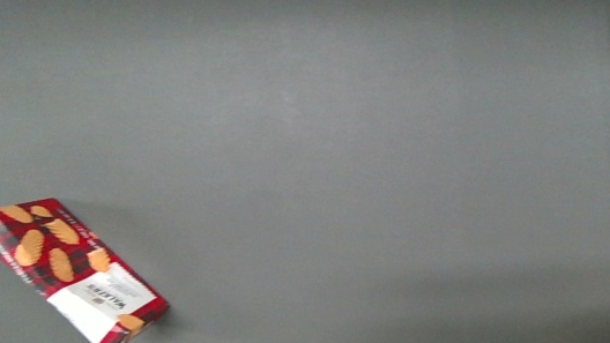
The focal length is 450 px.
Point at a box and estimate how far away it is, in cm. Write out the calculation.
Position in the image: (35, 237)
Endpoints: (2, 207), (140, 330)
Size in the image = sqrt((140 - 2)^2 + (330 - 207)^2) = 185 px
Actual size ≈ 21.7 cm
Depth = focal length * actual size / size in the image = 450 * 21.7 / 185 = 52.8 cm
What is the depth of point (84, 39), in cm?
57.5
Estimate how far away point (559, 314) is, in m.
0.589
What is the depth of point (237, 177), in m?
0.588
